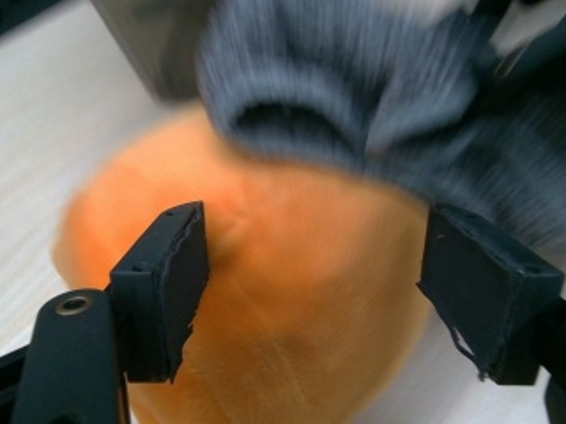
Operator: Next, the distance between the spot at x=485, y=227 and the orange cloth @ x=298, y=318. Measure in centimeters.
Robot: 5.9 centimetres
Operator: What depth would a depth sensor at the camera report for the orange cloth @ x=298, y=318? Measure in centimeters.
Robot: Its depth is about 11.7 centimetres.
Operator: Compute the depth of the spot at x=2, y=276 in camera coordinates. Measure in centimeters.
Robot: Close to 21.4 centimetres.
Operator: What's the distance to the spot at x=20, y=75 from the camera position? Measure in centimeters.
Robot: It's about 32.3 centimetres away.
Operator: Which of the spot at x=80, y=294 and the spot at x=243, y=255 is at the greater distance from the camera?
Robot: The spot at x=243, y=255 is the more distant one.
